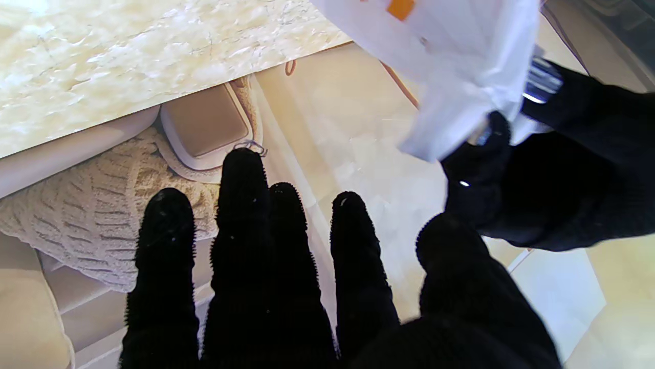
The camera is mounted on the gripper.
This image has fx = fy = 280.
(1) I need the actual distance from the spot at pixel 261,30 to the spot at pixel 497,251, not the on-screen one.
Solution: 485mm
(2) Is it more than 100mm from the camera to the spot at pixel 106,317? Answer yes or no.
Solution: yes
(3) Can you measure the spot at pixel 32,259 to the spot at pixel 106,317?
Solution: 97mm
(4) Of the spot at pixel 248,106 and the spot at pixel 32,259, which is a longer way from the camera?
Solution: the spot at pixel 248,106
(5) How far are the spot at pixel 248,106 and the spot at pixel 369,130 from each other?
Solution: 188mm
(6) closer to camera: the spot at pixel 109,75 or the spot at pixel 261,30?
Solution: the spot at pixel 109,75
